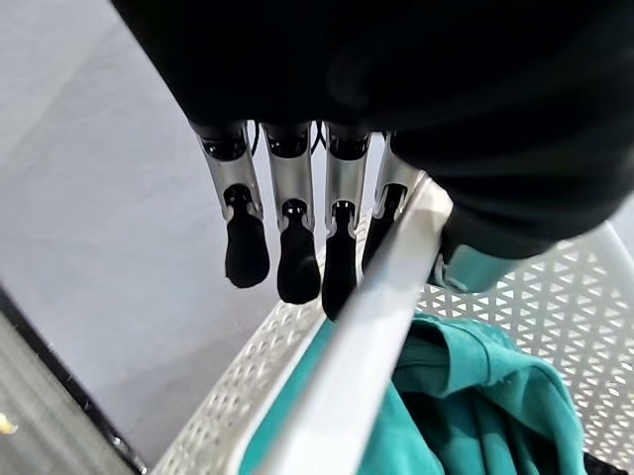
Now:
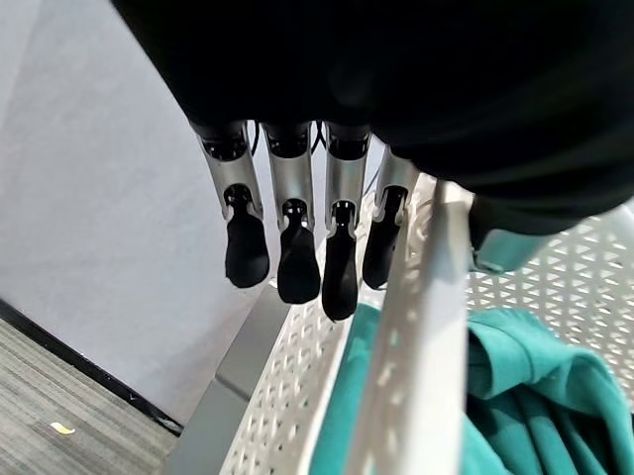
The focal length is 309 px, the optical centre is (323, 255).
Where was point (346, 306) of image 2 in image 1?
moved
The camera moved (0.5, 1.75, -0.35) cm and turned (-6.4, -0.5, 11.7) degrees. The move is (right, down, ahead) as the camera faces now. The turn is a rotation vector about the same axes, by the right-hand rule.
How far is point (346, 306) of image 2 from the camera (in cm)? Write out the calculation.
In image 1: it moved, so can't triangulate
Depth ≈ 12.0 cm
